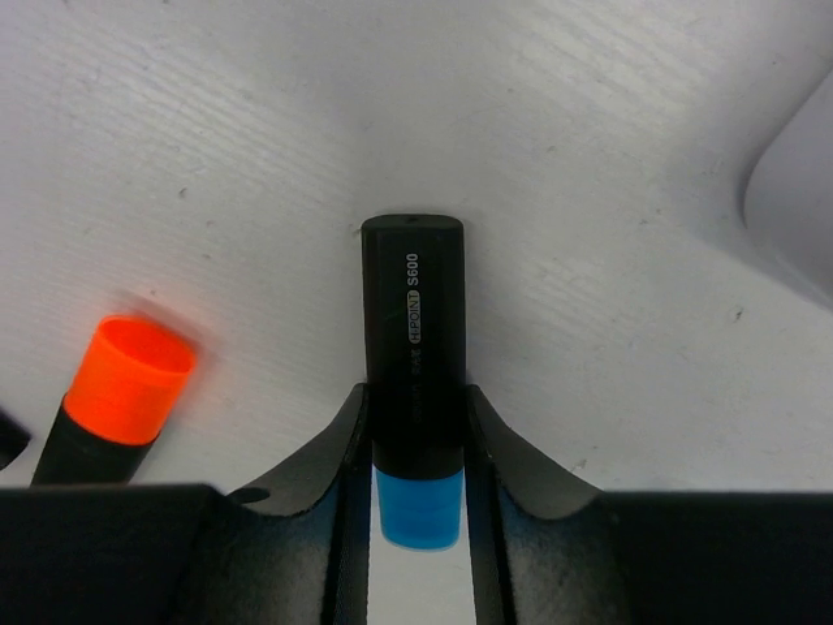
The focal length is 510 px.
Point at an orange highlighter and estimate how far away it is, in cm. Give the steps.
Location: (137, 365)
Edges: (68, 391), (158, 434)
Size in the image = √((158 − 68)² + (434 − 391)²) = 100 px
Actual size ≈ 2.6 cm
Depth = focal length × actual size / size in the image = 510 × 2.6 / 100 = 13.3 cm
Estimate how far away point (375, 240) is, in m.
0.12
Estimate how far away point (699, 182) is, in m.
0.12
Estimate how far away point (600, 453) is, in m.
0.16
